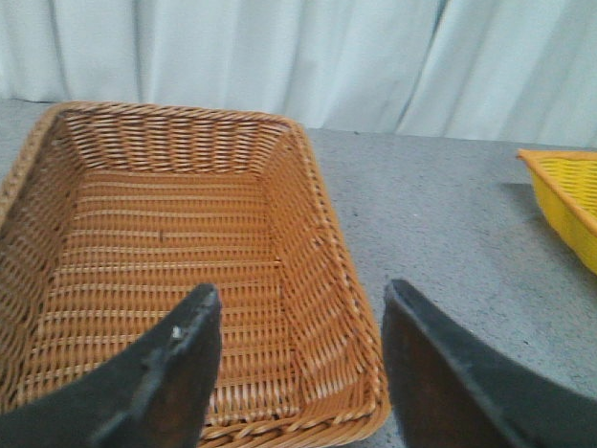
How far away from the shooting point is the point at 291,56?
566 millimetres

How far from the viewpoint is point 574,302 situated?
448 mm

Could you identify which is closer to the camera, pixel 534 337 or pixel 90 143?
pixel 534 337

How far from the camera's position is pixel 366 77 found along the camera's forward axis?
580 mm

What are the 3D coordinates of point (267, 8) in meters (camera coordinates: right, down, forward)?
(-0.035, -0.242, 0.522)

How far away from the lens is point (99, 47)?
512 mm

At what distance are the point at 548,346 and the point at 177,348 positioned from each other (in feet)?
1.321

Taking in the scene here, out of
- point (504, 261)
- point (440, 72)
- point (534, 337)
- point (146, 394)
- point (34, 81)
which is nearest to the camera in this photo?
point (146, 394)

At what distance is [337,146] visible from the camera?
0.597 meters

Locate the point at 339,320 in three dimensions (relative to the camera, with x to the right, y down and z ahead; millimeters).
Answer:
(26, 62, 306)

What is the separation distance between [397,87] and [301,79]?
123mm

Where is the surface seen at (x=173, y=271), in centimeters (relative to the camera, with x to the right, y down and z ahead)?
(-9.6, 3.6, 36.8)

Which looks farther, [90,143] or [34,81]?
[34,81]

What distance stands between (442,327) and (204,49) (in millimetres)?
518

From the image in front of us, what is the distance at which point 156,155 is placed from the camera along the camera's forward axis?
1.511 ft

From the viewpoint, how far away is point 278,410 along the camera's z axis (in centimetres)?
29.2

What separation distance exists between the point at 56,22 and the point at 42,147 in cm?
19.0

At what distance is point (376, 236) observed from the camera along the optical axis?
471 mm

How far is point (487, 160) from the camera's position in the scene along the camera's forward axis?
2.124 ft

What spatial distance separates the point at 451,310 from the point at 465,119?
358mm

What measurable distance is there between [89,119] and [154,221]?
0.119 m

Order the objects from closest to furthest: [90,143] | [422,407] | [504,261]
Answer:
[422,407], [90,143], [504,261]

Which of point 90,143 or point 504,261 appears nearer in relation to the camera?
point 90,143
